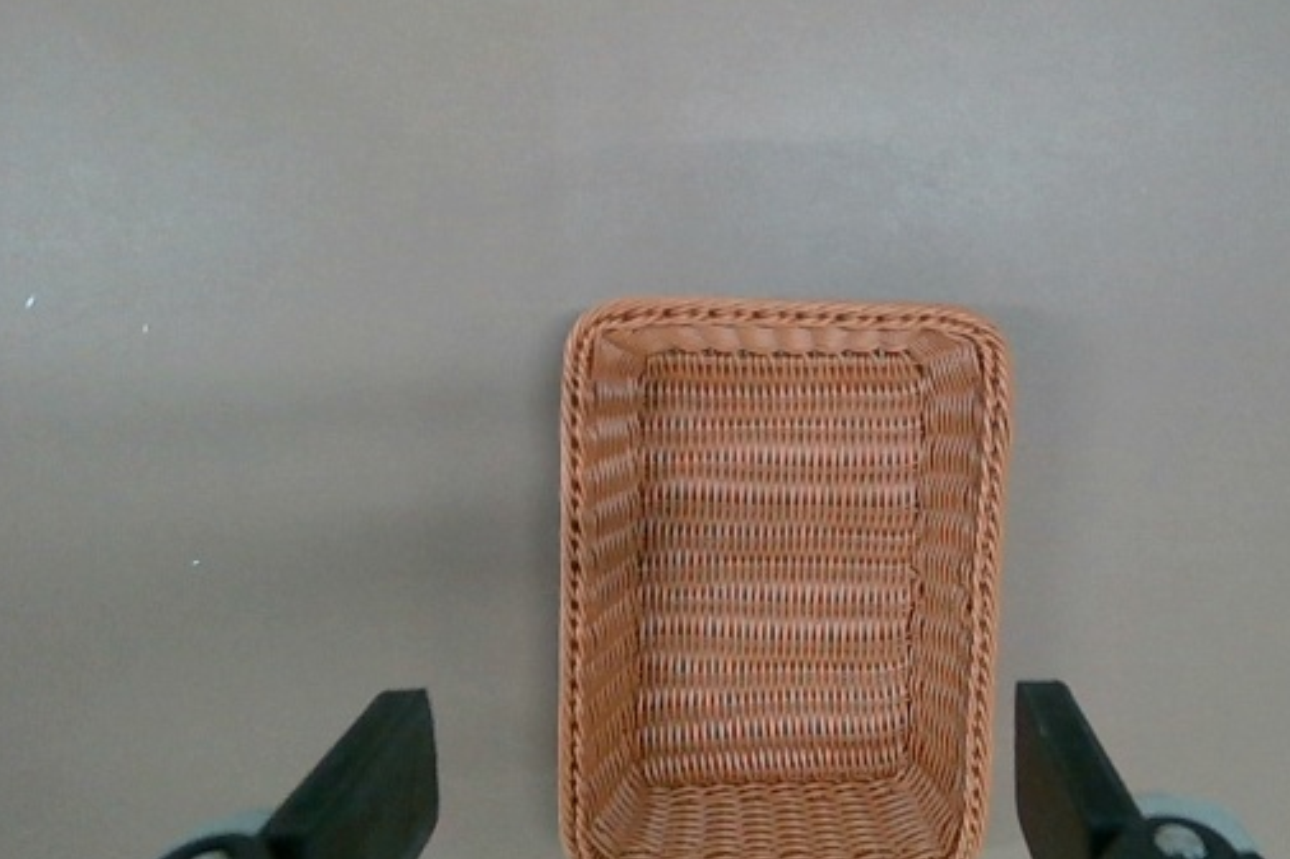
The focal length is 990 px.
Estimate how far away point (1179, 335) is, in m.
0.602
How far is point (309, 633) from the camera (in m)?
0.604
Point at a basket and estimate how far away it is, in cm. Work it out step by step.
Location: (789, 467)
Edge pixels: (565, 594), (996, 597)
Apparent span = √((996 - 565)² + (597 - 594)²) = 431 px
Actual span ≈ 23.9 cm
Distance = focal length · actual span / apparent span = 990 · 23.9 / 431 = 54.9 cm
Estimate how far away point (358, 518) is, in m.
0.598
